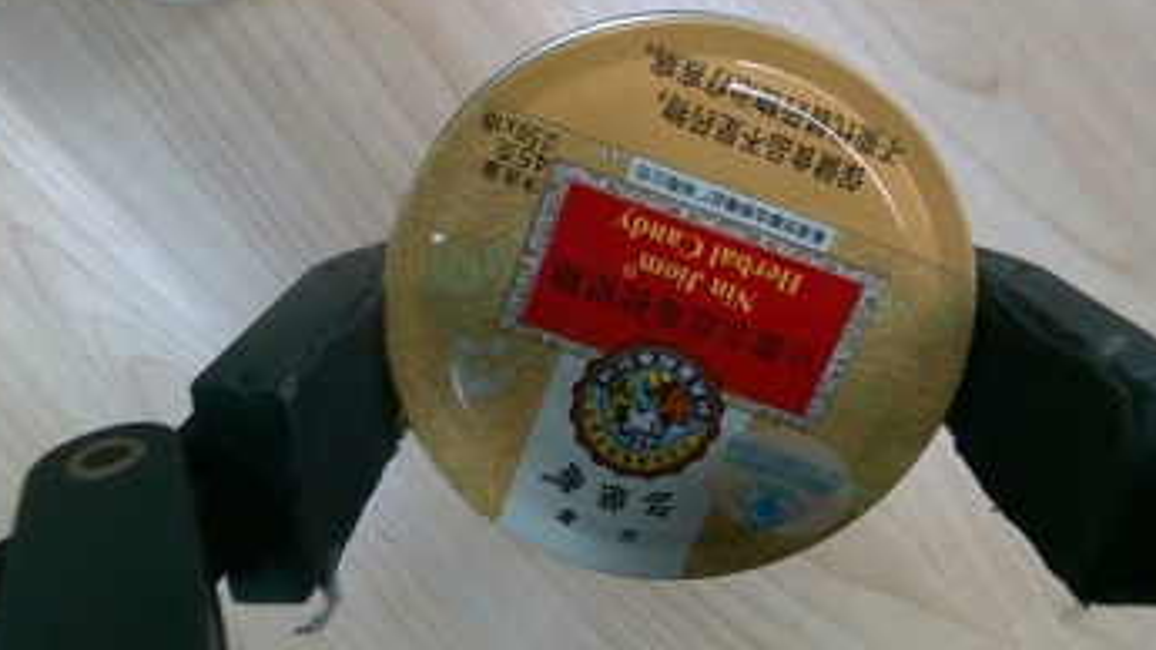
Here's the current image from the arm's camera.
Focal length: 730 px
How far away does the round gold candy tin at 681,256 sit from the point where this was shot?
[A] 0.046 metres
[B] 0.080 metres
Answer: B
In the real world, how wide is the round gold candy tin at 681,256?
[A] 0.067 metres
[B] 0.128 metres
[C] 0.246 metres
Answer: A
